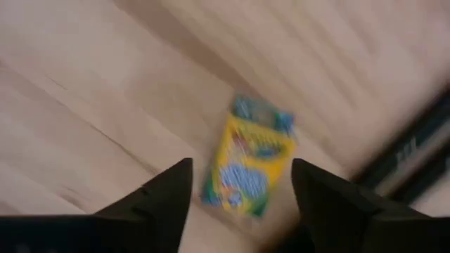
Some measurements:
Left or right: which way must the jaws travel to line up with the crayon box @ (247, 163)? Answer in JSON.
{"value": "right"}
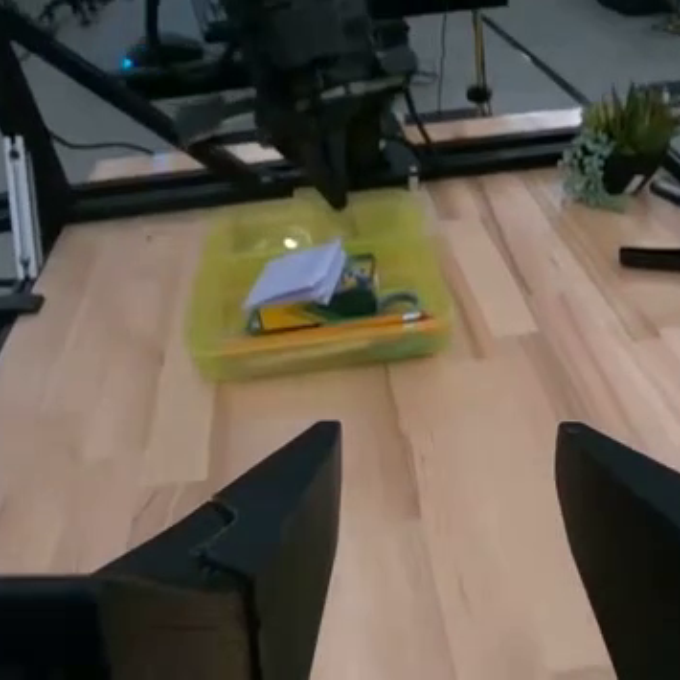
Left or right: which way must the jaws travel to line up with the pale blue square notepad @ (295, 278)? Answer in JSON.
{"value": "left"}
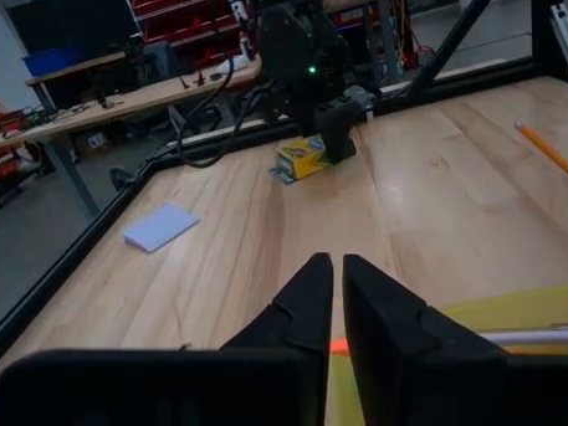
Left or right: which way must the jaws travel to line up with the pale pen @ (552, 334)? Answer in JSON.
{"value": "right"}
